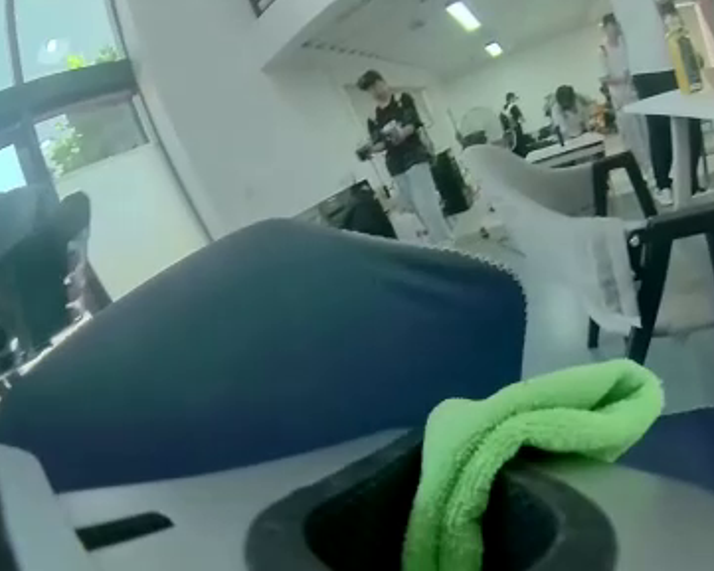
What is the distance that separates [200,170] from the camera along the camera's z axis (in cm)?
210.8

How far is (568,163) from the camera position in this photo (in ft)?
5.642

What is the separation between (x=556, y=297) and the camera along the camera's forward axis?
1123 mm

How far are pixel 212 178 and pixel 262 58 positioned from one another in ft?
4.500

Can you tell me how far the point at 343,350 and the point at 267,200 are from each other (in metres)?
2.523

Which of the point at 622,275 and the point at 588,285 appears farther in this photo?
the point at 588,285

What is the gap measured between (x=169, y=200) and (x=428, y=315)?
255.5cm

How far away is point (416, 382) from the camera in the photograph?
23.7 centimetres

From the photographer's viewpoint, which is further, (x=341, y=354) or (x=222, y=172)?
(x=222, y=172)

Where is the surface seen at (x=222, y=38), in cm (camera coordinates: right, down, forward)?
(-132.2, -214.2, 222.5)

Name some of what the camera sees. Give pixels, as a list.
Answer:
- cloth [538, 415]

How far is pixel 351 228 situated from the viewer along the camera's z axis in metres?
2.015

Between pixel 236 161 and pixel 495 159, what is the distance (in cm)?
231.3

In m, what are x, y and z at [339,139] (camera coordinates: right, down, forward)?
(-0.252, -1.638, 3.240)

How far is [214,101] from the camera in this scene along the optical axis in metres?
2.189

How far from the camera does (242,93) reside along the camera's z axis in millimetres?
2380

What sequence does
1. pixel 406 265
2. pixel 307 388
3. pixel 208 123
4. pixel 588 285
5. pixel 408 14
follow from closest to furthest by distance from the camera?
pixel 307 388
pixel 406 265
pixel 588 285
pixel 208 123
pixel 408 14

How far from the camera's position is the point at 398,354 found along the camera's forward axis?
0.773 ft
